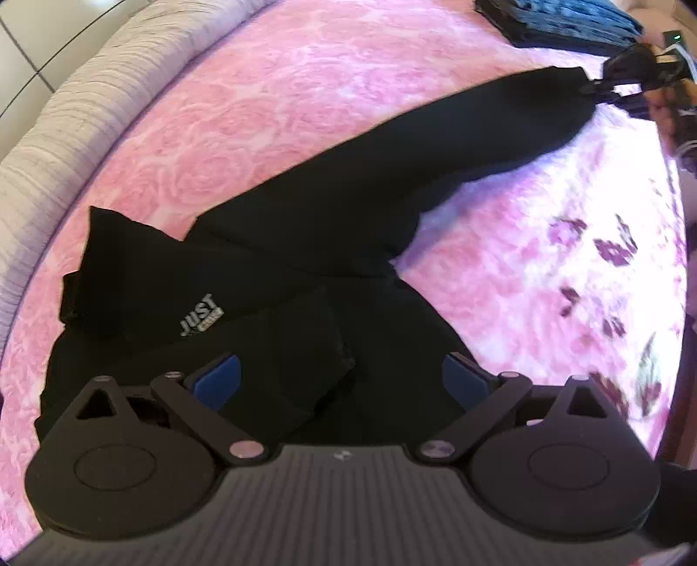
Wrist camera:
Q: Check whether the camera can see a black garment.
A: Yes.
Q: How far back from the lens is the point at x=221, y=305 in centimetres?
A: 26.8 centimetres.
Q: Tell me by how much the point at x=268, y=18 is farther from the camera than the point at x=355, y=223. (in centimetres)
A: 34.8 centimetres.
